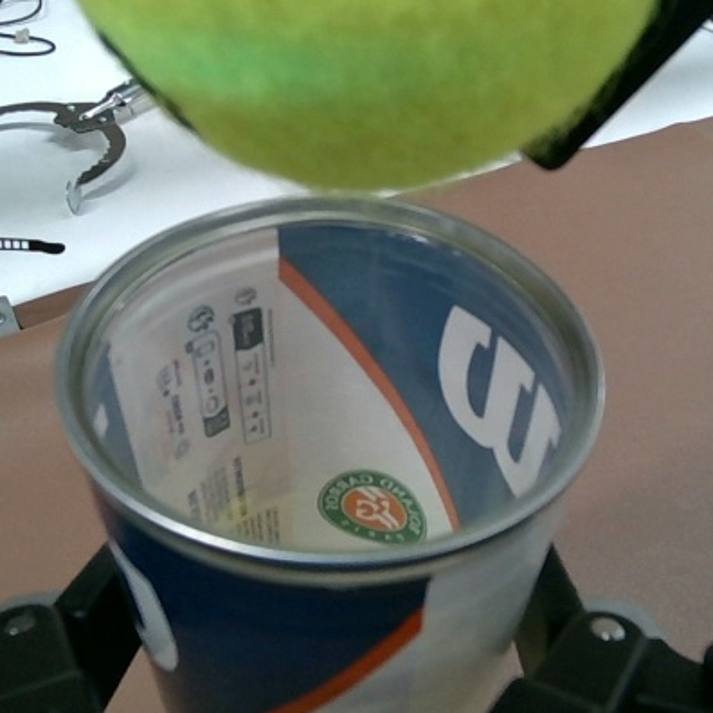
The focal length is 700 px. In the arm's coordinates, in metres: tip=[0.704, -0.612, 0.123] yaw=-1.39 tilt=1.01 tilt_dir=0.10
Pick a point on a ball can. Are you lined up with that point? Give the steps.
Ball can: at (339, 463)
Going straight down, the gripper lands at: (334, 572)
Gap right in the picture: about 0.000 m
Gap up in the picture: about 0.020 m
Picture right, in the arm's axes = (cos(yaw), sin(yaw)) = (cos(-1.39), sin(-1.39)) = (0.180, -0.984)
Picture up, in the arm's axes = (-sin(yaw), cos(yaw)) = (0.984, 0.180)
Move = gap right * picture right + gap up * picture up = 0.000 * (0.180, -0.984) + 0.020 * (0.984, 0.180) = (0.020, 0.004) m
Target = tip + move = (0.704, -0.612) + (0.020, 0.004) = (0.724, -0.608) m
Distance to move = sqrt(0.020^2 + 0.004^2) = 0.02040 m
Lined up (within 0.02 m)? 0.02040 >= 0.02, so no
